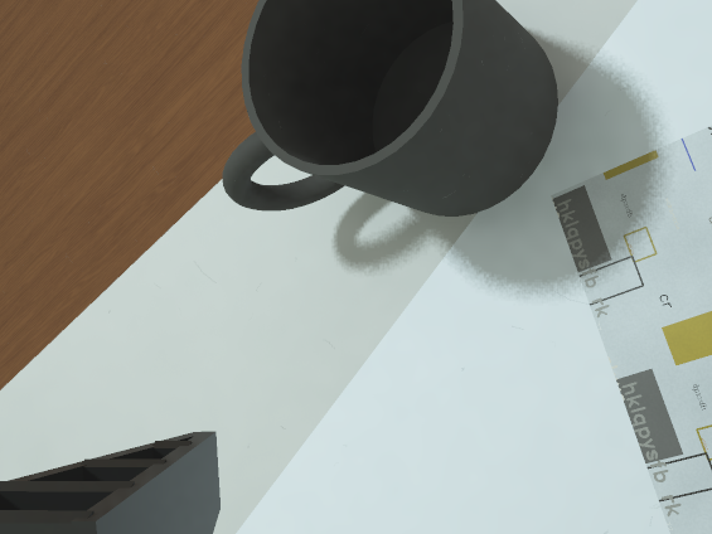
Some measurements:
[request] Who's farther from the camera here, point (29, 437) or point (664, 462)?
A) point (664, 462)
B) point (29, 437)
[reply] B
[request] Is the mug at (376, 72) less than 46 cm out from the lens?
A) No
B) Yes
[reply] B
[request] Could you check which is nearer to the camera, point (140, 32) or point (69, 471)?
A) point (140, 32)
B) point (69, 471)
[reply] B
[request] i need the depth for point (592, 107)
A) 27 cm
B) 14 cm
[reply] A
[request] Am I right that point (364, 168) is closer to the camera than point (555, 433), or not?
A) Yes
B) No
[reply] A
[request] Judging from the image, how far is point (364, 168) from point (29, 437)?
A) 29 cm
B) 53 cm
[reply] A
